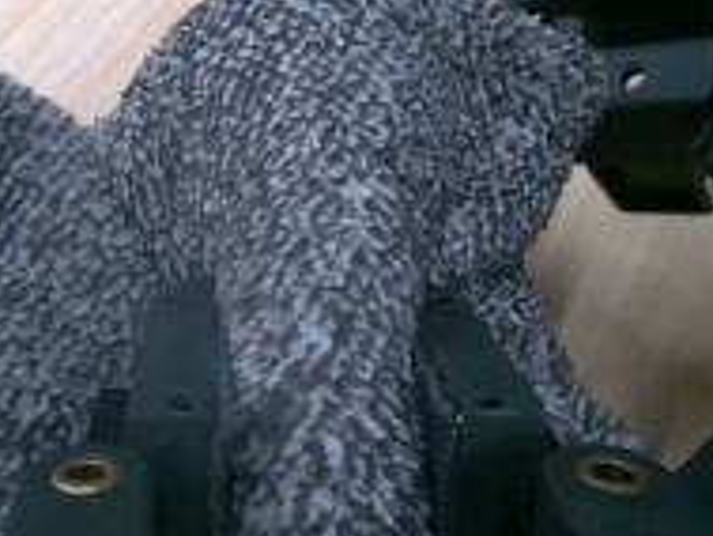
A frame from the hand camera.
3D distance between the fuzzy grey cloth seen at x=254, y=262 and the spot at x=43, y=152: 0.040 m
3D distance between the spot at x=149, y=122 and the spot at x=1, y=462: 0.044 m
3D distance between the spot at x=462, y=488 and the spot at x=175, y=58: 0.060 m
